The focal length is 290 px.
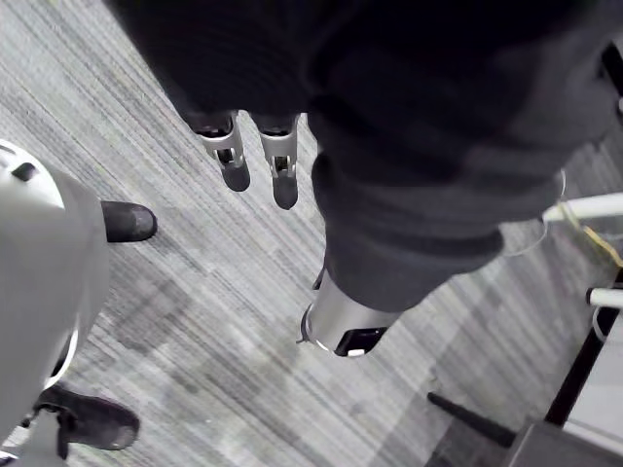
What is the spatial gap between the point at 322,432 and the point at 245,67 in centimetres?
77.3

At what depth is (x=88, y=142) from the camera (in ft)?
1.705

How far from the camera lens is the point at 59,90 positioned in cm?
50.3

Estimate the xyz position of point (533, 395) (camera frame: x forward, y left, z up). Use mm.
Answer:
(969, -706, -495)

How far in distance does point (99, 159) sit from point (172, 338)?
35.3cm

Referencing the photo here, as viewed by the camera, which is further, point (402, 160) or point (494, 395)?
point (494, 395)

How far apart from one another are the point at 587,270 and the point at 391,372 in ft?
3.018

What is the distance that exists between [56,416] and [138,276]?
25.1cm

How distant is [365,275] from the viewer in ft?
0.305

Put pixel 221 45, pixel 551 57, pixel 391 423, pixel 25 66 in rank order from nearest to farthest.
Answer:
pixel 551 57, pixel 221 45, pixel 25 66, pixel 391 423

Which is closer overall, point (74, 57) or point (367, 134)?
point (367, 134)

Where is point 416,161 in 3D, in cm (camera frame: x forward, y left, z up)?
(6.0, -2.0, 1.7)

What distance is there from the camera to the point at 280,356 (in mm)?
646

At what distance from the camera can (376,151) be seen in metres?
0.061

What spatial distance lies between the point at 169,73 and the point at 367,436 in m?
0.840

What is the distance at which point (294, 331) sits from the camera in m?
0.658

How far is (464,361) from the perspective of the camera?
33.51 inches

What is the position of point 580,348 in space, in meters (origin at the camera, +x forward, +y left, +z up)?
(1.067, -0.950, -0.377)

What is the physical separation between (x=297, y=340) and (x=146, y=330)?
299mm

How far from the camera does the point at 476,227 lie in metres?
0.064

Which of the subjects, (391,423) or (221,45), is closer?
(221,45)

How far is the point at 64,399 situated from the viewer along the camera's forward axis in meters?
0.502

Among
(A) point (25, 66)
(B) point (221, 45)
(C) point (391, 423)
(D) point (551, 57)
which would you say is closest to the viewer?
(D) point (551, 57)
